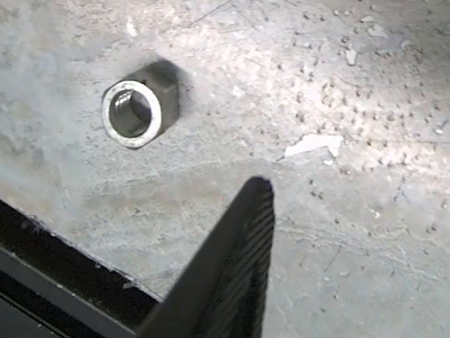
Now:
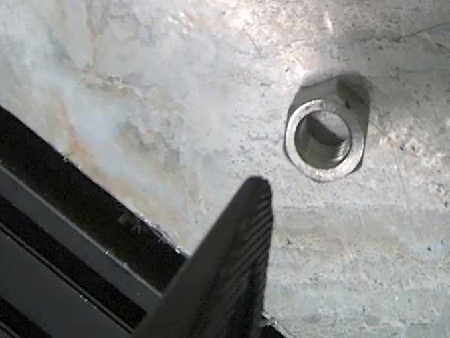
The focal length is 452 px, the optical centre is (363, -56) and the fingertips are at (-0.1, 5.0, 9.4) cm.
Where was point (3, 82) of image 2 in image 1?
out of view
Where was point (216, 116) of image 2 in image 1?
[64, 115]
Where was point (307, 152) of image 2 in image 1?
[121, 126]
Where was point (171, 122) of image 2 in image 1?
[32, 127]
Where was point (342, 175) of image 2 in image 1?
[149, 141]
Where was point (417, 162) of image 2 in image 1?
[222, 123]
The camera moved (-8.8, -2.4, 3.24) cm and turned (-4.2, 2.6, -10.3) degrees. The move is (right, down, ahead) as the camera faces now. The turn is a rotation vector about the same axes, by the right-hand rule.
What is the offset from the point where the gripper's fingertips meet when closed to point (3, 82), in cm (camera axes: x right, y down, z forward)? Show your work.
In image 1: out of view, so can't triangulate
Depth ~ 14.9 cm
Right of the camera ~ -12.0 cm
Down from the camera ~ 4.3 cm
Offset = (right, down, depth) - fingertips = (-12.0, 4.3, 14.9) - (-0.1, 5.0, 9.4) = (-11.9, -0.7, 5.5) cm
Between the fingers? no
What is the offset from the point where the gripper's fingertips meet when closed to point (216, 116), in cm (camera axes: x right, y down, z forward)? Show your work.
In image 1: (64, 115)
Lens distortion: small
With the camera's turn undone = (64, 115) rotated by (4.2, -2.6, 10.3) degrees = (17, 25)
Parallax in x = 17 - 216 = -199 px
Pixels from centre = 17 - 363 = -346 px
Depth = (focal length * move right - pixels from centre * move ahead) / parallax = (452 * (-8.8) - (-346) * 3.24) / (-199) = (-3977.6 - (-1121.04)) / (-199) = -2856.56 / (-199) = 14.4 cm
Right of the camera ~ -4.7 cm
Down from the camera ~ 5.1 cm
Offset = (right, down, depth) - fingertips = (-4.7, 5.1, 14.4) - (-0.1, 5.0, 9.4) = (-4.6, 0.1, 5.0) cm
Between the fingers? no
